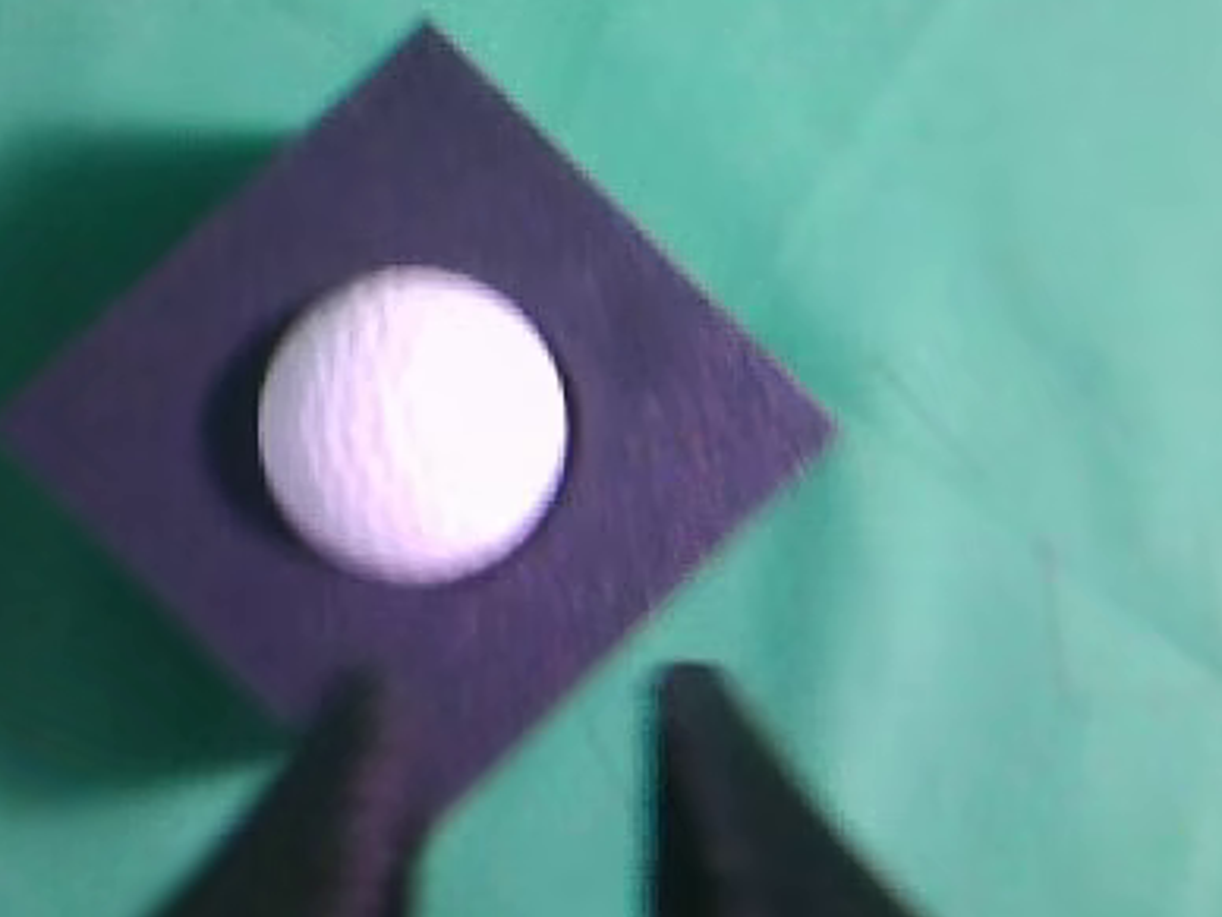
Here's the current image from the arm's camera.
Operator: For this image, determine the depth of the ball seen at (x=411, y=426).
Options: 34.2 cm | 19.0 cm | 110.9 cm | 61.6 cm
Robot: 19.0 cm
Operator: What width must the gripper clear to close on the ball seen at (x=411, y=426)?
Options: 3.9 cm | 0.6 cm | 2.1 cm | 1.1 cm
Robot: 3.9 cm
